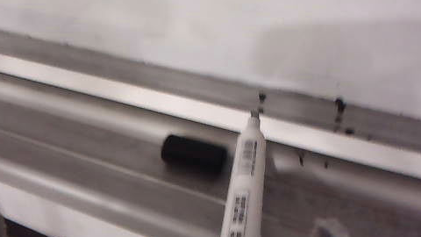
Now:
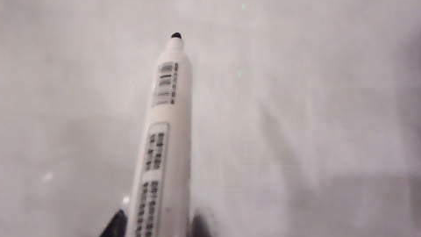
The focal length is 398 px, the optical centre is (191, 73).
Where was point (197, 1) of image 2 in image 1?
out of view
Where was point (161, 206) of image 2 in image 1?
moved
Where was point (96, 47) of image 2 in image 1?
out of view
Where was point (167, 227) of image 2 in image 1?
moved
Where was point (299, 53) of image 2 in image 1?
out of view
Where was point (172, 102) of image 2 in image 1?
moved
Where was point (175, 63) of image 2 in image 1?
moved
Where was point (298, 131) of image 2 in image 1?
out of view
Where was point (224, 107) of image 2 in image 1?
out of view
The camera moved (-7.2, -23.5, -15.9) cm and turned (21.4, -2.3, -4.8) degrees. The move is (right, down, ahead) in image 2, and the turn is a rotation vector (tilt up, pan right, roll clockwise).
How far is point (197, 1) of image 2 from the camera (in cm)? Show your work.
Match in image 1: out of view, so can't triangulate
Depth by eye ≈ 29.8 cm
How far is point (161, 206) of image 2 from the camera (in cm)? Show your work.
Match in image 1: it moved, so can't triangulate
Depth by eye ≈ 9.6 cm
